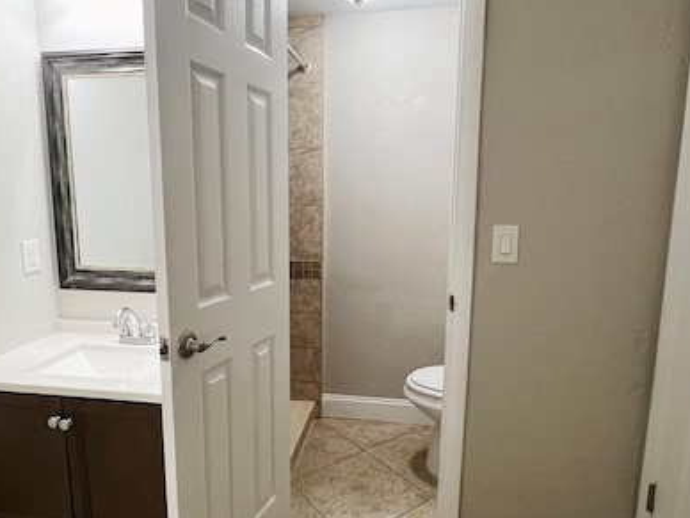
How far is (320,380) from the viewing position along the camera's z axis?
108 inches

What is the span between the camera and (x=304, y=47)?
8.31 ft

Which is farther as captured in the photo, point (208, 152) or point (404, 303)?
point (404, 303)

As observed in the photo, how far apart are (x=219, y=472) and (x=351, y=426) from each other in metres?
1.50

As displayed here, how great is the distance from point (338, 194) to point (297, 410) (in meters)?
1.24

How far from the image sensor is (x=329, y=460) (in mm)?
2304

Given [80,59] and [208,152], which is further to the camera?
[80,59]

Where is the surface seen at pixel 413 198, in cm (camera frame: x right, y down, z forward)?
(37, -33, 259)

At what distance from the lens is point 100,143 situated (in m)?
1.70

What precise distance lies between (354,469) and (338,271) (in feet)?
3.44

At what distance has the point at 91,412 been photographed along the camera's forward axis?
1.26m

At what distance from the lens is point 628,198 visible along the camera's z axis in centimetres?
148

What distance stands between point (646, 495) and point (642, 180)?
1.00m

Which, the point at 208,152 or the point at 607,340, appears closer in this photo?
the point at 208,152

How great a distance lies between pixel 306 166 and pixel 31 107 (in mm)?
1340

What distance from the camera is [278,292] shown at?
5.12 ft

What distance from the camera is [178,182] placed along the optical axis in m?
1.05

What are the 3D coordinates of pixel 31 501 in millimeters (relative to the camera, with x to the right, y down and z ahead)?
(-951, 732, 1343)

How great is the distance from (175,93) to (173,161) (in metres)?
0.15

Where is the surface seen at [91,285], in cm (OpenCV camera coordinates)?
(-99, 11, 176)

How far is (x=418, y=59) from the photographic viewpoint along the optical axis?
2486 mm

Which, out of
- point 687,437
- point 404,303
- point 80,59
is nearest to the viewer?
point 687,437

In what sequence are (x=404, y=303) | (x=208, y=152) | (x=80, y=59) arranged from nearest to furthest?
(x=208, y=152), (x=80, y=59), (x=404, y=303)
